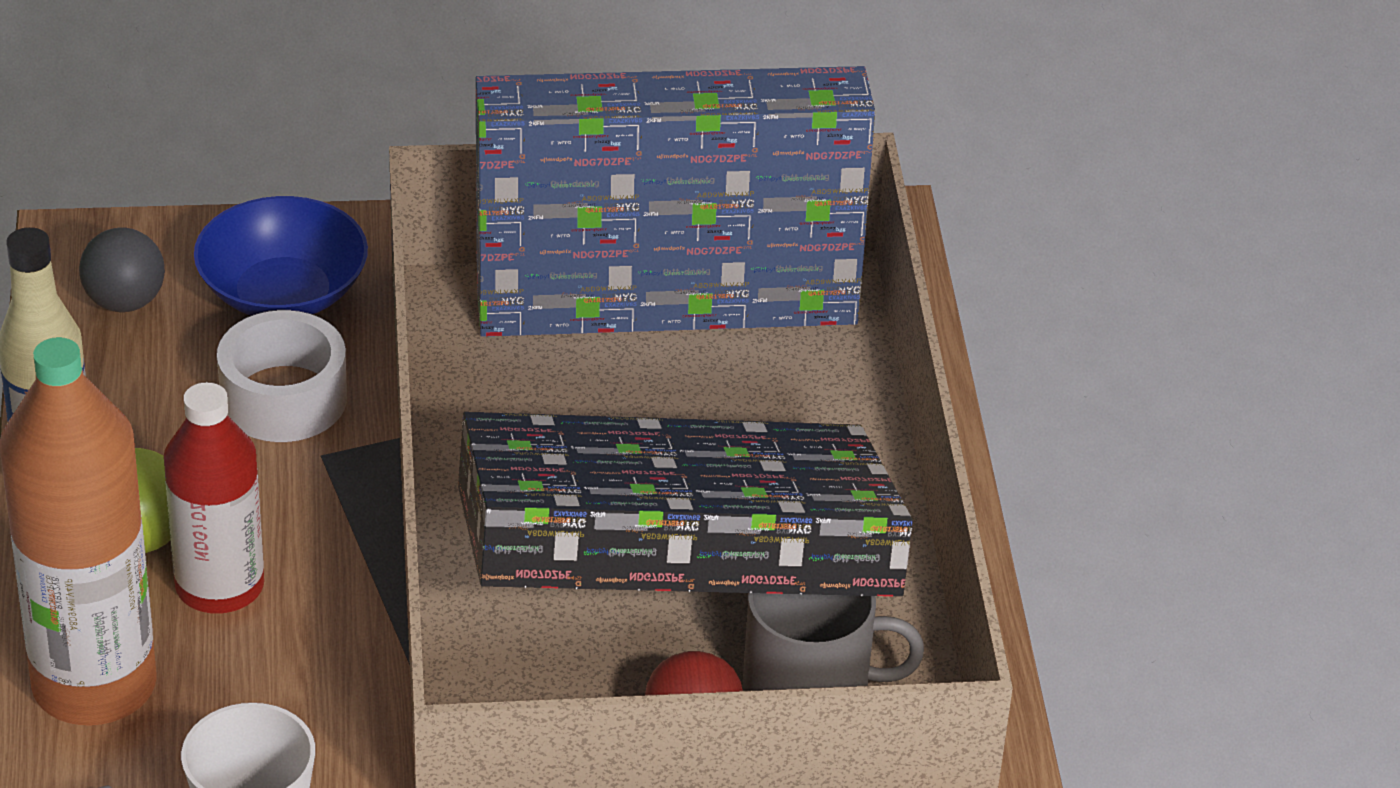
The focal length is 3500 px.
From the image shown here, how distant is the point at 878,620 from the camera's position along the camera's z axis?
2443mm

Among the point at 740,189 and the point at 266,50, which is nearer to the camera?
the point at 740,189

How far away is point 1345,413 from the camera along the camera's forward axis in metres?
3.79

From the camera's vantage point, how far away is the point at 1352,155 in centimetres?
412.9

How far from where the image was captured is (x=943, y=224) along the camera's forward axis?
13.140 feet

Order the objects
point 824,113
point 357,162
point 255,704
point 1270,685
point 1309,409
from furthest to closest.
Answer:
point 357,162, point 1309,409, point 1270,685, point 824,113, point 255,704

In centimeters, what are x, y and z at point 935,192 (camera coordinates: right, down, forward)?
(27.2, -23.3, 404.7)

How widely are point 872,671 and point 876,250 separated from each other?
1.603ft

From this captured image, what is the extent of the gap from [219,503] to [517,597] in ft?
0.77

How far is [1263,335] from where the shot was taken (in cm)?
388.4

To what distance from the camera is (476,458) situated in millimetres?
2428

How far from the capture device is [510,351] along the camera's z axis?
2.75m

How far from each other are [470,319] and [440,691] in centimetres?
40.0

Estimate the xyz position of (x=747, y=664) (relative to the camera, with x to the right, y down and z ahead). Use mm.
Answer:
(33, 191, 2467)

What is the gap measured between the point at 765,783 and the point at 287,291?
2.132ft

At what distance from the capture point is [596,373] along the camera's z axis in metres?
2.74

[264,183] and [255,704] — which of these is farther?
[264,183]
